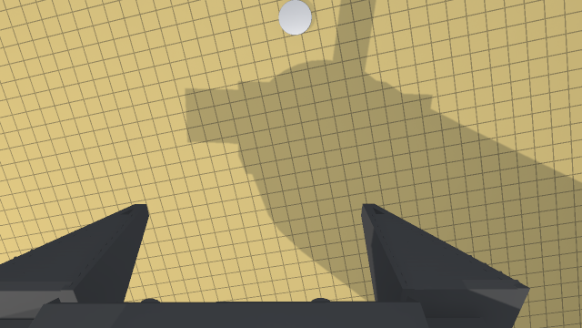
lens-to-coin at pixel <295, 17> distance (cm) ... 24.0
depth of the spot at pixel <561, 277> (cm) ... 26.7
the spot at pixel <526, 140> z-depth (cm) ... 24.8
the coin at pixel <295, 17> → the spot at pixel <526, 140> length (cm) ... 16.1
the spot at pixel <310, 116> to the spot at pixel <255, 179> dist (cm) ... 5.6
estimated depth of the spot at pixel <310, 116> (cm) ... 25.6
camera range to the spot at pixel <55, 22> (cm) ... 25.5
